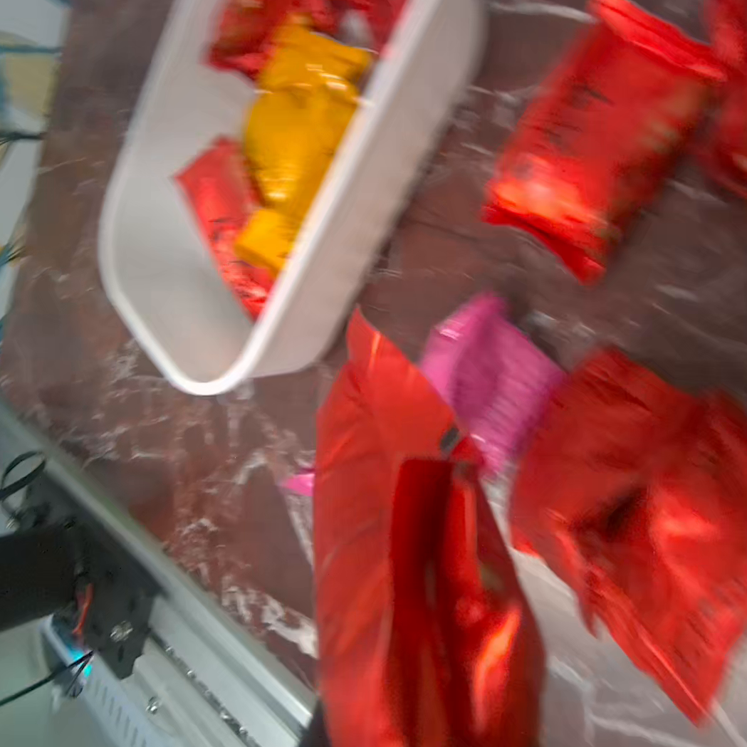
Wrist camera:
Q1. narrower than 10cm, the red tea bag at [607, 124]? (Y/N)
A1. Y

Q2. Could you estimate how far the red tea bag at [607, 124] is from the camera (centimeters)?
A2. 18.4cm

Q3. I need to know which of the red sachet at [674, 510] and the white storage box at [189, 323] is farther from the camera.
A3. the white storage box

